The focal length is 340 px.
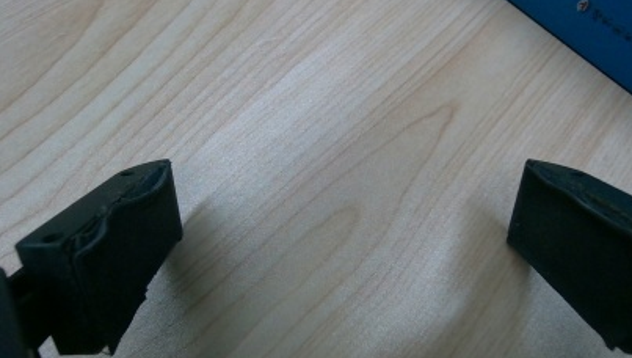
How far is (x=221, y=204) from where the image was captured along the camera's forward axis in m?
0.10

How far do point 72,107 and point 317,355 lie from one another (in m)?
0.11

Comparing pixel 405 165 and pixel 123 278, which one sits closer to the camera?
pixel 123 278

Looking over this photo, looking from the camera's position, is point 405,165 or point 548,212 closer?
point 548,212

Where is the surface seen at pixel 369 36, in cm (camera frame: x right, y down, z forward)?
(1.9, -5.2, 12.4)

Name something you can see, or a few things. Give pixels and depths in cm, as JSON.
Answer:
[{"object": "book", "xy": [599, 32], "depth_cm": 11.2}]

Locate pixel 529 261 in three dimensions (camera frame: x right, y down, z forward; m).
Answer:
(0.056, 0.022, 0.089)

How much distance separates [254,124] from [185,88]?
0.092ft

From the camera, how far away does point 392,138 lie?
108 millimetres

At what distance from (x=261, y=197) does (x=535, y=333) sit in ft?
0.27

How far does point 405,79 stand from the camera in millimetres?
117

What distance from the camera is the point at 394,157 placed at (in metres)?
0.10

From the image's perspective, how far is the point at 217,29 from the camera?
0.412ft

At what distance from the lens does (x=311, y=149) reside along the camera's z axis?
107 mm

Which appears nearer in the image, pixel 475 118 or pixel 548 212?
pixel 548 212

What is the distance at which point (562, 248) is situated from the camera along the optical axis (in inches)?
2.80

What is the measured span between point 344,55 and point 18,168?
0.361 ft

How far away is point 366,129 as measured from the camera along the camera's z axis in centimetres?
10.9
